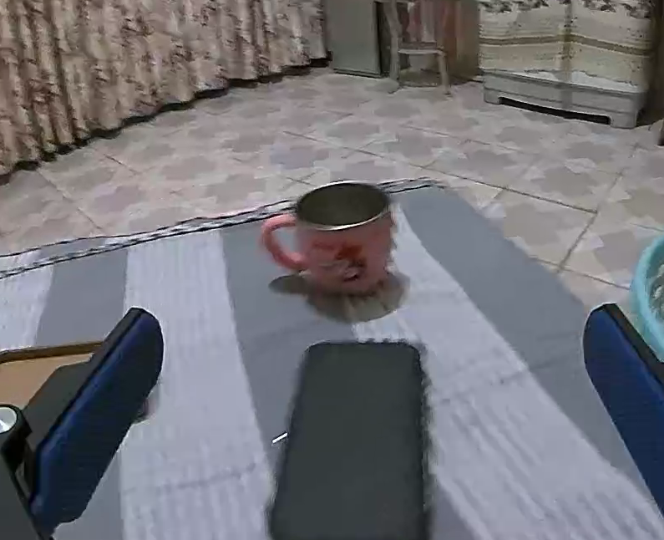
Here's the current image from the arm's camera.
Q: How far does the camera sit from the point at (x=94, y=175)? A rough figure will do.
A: I'd say 196 cm.
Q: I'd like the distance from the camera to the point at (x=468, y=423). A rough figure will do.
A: Looks like 30 cm.
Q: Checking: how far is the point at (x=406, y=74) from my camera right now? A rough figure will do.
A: 270 cm from the camera.
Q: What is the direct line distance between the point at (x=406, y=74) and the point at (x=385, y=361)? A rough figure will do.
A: Roughly 265 cm in a straight line.
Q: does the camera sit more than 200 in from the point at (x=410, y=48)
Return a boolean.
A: false
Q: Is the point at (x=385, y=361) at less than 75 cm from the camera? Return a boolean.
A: true
